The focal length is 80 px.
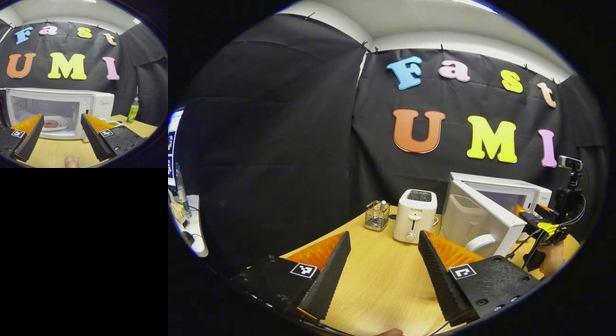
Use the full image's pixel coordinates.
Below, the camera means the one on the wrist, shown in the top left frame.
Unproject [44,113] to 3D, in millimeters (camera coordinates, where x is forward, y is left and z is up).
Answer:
(432, 257, -237)

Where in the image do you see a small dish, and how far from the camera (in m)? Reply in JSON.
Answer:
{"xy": [114, 123], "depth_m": 0.443}

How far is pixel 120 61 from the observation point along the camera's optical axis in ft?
2.69

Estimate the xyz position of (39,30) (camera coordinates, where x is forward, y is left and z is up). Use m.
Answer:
(0.541, 0.442, 0.743)

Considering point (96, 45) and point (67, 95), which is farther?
point (96, 45)

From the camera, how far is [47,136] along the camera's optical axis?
8.80 inches

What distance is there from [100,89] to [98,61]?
1.043ft

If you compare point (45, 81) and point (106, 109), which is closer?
point (106, 109)

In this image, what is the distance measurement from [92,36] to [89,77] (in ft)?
2.17

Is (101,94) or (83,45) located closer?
(101,94)

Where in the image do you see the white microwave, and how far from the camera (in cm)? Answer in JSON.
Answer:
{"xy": [101, 102], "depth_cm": 23.7}

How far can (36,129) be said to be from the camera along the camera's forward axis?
7.5cm

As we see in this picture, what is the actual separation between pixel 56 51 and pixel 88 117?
0.72 metres

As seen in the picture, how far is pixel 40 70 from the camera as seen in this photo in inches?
22.02

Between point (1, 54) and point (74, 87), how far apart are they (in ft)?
2.71

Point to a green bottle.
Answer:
(133, 114)

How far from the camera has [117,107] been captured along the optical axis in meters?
0.74

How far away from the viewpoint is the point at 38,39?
21.71 inches

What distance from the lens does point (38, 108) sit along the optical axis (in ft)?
1.39

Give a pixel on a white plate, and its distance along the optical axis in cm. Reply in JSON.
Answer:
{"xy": [61, 126], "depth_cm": 29.0}

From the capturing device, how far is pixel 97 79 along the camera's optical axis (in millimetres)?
706
